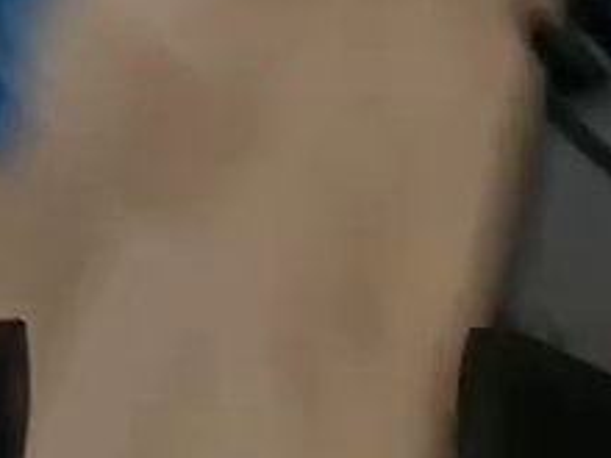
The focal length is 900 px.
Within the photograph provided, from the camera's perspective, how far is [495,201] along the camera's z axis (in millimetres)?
533

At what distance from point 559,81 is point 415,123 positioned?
149 millimetres

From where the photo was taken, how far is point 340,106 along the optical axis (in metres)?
0.478

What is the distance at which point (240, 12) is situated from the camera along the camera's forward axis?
454mm

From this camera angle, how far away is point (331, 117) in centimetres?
47.2

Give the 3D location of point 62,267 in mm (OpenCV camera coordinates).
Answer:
(-99, 16, 358)

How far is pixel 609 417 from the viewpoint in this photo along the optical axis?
0.083 meters

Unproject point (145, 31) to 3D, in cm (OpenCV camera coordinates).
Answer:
(-7.5, -9.3, 41.4)

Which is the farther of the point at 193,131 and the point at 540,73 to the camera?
the point at 540,73

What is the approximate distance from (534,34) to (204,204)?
28.9 cm

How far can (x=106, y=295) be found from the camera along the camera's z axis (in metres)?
0.366

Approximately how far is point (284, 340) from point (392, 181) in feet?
0.384

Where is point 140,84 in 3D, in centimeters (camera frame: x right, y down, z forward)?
(-7.6, -6.6, 40.5)

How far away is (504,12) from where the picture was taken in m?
0.586

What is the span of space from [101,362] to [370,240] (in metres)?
0.165

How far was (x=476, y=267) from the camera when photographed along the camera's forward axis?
50.9 cm

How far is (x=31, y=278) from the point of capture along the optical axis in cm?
34.8

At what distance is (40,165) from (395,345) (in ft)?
0.653

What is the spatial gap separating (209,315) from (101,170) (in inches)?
3.11
